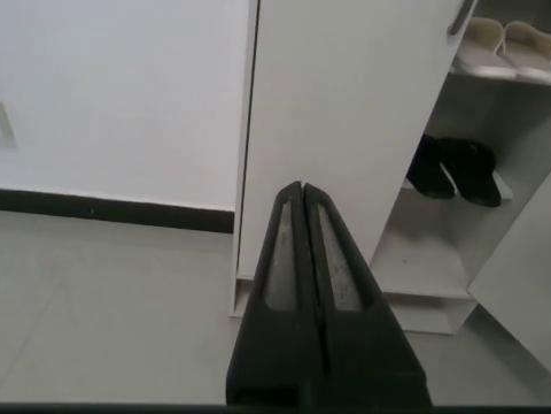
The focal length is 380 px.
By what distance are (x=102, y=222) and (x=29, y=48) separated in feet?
1.282

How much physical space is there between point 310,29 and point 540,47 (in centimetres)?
34.6

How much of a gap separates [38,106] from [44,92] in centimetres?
3.4

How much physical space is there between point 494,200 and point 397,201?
29.0 cm

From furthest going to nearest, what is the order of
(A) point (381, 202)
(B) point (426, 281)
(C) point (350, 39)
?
(B) point (426, 281), (A) point (381, 202), (C) point (350, 39)

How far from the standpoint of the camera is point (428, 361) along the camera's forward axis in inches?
28.78

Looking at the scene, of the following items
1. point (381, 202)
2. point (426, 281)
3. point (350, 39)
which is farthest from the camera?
point (426, 281)

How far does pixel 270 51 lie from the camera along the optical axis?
0.403m

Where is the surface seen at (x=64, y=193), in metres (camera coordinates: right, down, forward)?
(-0.479, -0.030, 0.847)

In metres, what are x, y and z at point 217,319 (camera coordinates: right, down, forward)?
(-0.115, 0.220, 0.737)

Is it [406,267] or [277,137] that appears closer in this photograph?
[277,137]

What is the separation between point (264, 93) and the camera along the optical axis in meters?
0.432

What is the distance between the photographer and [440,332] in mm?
767

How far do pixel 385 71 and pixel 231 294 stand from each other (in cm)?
44.7

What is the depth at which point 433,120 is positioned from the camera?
2.401ft

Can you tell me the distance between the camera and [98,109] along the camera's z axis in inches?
28.61

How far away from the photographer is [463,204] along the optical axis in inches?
30.39

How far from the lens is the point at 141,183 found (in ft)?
2.727

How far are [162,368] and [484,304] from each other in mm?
581

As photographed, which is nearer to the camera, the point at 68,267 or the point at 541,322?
the point at 541,322

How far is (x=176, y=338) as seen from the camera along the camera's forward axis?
69.3cm

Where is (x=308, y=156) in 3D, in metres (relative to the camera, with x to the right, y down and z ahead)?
(0.042, -0.065, 0.492)

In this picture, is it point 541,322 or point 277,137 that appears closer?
point 277,137
